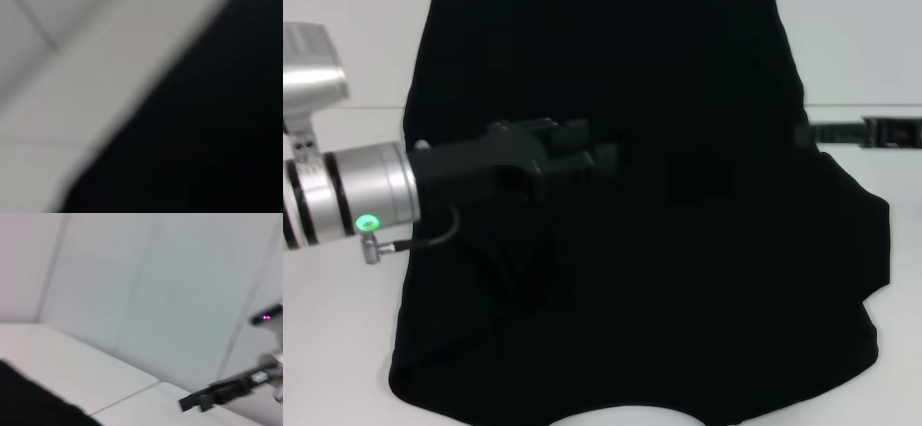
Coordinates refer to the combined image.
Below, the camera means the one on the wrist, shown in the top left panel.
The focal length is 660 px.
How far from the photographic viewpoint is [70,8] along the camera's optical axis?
3.077ft

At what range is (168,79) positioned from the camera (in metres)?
0.637

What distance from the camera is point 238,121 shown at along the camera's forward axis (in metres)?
0.525

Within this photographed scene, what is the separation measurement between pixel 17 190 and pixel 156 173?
170mm

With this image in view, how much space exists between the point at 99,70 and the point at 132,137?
0.164 m

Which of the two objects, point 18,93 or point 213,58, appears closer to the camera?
point 213,58

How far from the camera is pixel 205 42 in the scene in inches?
25.64

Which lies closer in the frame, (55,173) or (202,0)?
(55,173)

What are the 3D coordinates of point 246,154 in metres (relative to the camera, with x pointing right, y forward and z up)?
(0.078, 0.490, -0.036)

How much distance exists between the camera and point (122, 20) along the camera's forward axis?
2.656 ft

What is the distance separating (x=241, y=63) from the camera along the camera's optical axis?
0.587 metres

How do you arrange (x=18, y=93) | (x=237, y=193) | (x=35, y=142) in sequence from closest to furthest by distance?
(x=237, y=193) → (x=35, y=142) → (x=18, y=93)

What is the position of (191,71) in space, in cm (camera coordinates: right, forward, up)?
(4.7, 62.4, 3.3)

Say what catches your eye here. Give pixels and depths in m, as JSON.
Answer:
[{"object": "white tabletop", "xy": [56, 111], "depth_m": 0.721}]

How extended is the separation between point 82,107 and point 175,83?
0.395 ft

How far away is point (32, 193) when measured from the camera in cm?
62.2

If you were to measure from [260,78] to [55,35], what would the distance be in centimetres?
40.4

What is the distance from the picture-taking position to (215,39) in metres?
0.646
